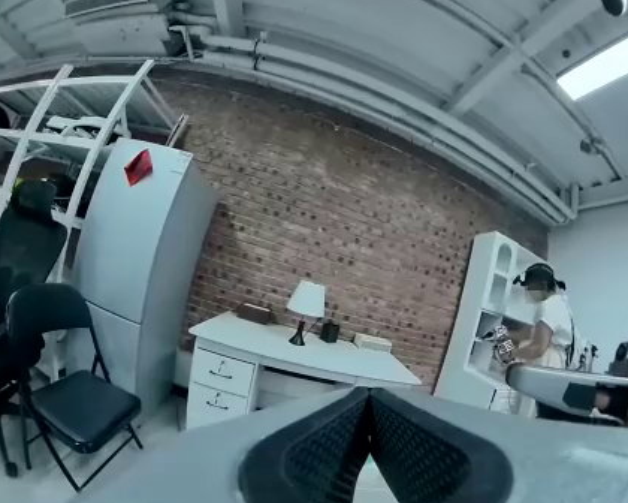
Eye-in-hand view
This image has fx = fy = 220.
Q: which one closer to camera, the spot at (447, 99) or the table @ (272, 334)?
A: The table @ (272, 334).
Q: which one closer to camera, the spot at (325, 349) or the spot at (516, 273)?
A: The spot at (325, 349).
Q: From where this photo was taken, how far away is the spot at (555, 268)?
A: 1.75 m.
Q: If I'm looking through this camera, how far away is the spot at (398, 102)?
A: 1.56 m.
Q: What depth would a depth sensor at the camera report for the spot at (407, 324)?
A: 1.68 m.
